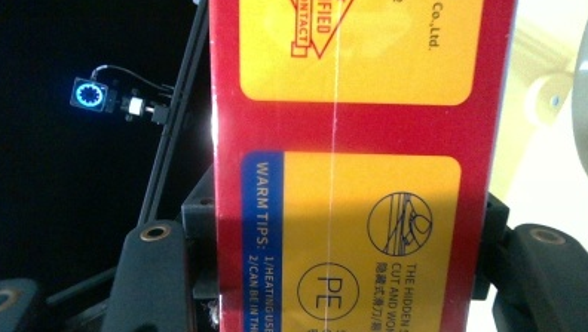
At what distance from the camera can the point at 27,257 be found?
80.4 centimetres

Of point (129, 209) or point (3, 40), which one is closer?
point (3, 40)

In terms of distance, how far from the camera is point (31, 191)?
2.569 feet

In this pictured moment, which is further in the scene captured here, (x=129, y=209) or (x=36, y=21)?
(x=129, y=209)

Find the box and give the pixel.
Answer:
[361,162]

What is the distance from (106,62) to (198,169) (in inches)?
13.95

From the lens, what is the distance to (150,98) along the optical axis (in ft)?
2.796

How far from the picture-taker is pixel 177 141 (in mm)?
869

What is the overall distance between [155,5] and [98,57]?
0.632 feet

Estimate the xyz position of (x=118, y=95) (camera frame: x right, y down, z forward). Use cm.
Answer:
(-45.0, -18.1, 82.0)

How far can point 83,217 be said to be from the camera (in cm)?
84.5

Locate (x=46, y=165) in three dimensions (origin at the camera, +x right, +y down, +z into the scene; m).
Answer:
(-0.605, -0.002, 0.785)

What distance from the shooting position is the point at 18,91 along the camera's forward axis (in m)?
0.730

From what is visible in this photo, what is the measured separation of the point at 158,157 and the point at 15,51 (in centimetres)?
37.8

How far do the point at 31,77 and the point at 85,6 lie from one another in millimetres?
206

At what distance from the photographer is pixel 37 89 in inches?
29.32

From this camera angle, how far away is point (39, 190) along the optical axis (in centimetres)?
78.8
